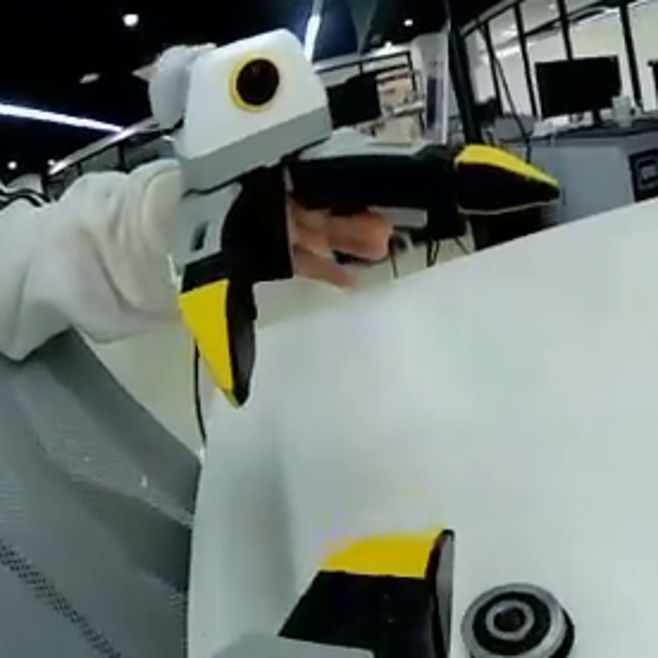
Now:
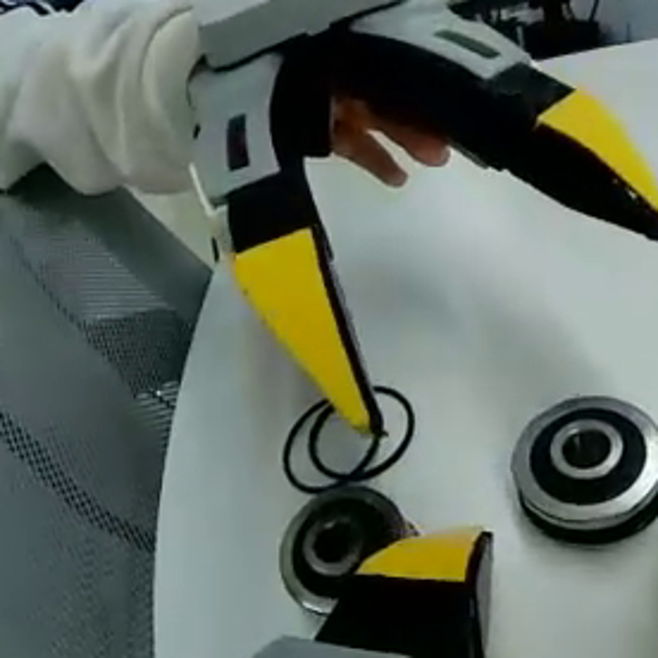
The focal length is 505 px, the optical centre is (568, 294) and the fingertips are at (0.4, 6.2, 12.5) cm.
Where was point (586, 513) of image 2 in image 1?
out of view
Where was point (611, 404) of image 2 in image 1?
[528, 588]
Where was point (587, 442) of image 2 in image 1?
[510, 615]
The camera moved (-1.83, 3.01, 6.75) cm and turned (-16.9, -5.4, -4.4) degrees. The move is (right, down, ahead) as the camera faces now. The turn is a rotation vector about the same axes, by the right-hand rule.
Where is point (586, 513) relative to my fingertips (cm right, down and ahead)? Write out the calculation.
Same point in image 1: out of view, so can't triangulate
Estimated depth ≈ 11.6 cm
Right of the camera ≈ 0.4 cm
Down from the camera ≈ 5.4 cm
From the fingertips = (right, down, depth) - fingertips = (0.4, 5.4, 11.6) - (0.4, 6.2, 12.5) = (0.0, -0.8, -0.9) cm
Between the fingers? yes
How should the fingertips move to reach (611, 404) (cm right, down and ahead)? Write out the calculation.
Same point in image 1: (528, 588)
Lens distortion: too large to triangulate
Estimated depth ≈ 14.0 cm
Right of the camera = (x - centre x) · depth / focal length = (611 - 568) · 14.0 / 505 = 1.2 cm
Down from the camera = (y - centre y) · depth / focal length = (404 - 294) · 14.0 / 505 = 3.0 cm
From the fingertips = (right, down, depth) - fingertips = (1.2, 3.0, 14.0) - (0.4, 6.2, 12.5) = (0.8, -3.2, 1.5) cm
Between the fingers? no
